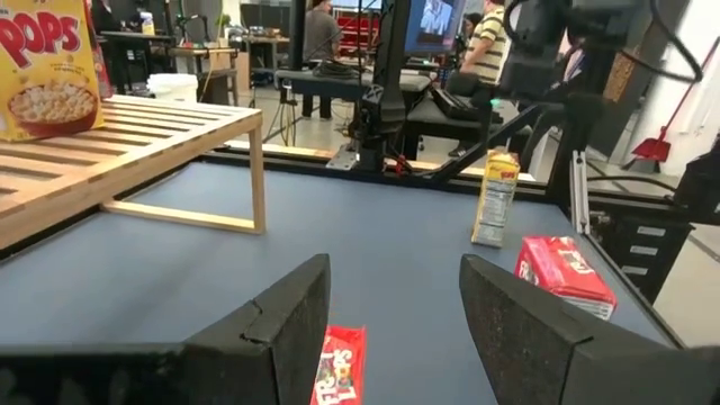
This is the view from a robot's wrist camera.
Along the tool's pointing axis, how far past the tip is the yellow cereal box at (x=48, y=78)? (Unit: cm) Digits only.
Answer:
19.3
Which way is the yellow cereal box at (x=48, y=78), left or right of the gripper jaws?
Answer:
left
